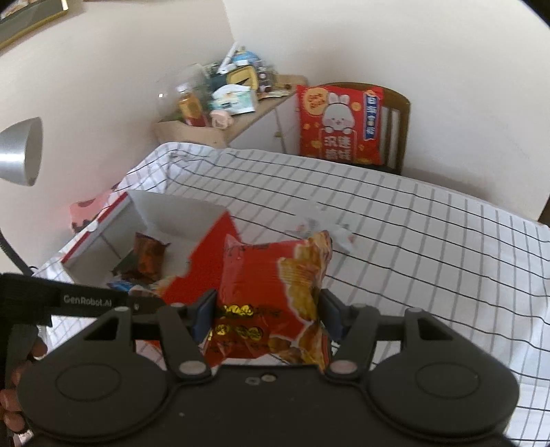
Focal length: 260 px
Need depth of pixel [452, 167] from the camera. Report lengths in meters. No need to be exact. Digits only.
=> 0.89
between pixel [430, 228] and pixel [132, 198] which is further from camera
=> pixel [132, 198]
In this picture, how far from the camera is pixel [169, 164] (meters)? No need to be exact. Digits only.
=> 0.65
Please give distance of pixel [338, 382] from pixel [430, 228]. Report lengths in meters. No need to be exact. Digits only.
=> 0.42
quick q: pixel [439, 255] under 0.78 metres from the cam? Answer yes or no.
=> yes
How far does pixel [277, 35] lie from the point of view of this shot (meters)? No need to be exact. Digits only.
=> 0.88
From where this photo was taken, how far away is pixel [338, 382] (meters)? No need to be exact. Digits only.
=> 0.05
